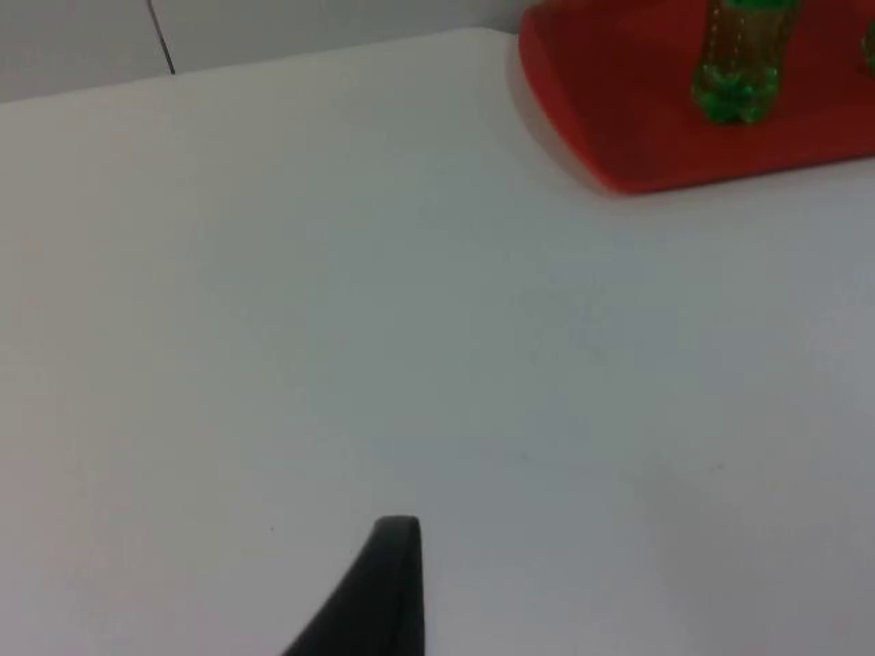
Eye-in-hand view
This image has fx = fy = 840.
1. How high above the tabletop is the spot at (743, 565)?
Relative to the tabletop, the height of the spot at (743, 565) is 0.000 m.
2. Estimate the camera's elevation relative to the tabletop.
The lens's height over the tabletop is 0.401 m.
